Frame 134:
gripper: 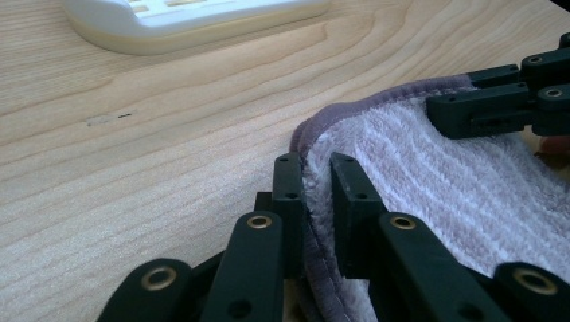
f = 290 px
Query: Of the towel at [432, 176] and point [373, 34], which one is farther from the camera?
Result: Point [373, 34]
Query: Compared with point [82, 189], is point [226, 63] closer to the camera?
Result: No
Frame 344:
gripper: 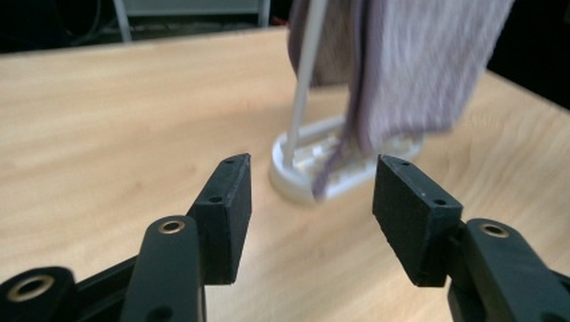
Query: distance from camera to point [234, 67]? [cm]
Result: 37.1 centimeters
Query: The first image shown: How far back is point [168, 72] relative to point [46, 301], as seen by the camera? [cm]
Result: 5.7 centimeters
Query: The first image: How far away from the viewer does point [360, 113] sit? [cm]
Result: 13.8 centimeters
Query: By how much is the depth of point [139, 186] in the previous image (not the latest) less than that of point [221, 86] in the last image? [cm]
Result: 23.0 centimeters
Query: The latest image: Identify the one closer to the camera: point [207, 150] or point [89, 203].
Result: Point [89, 203]
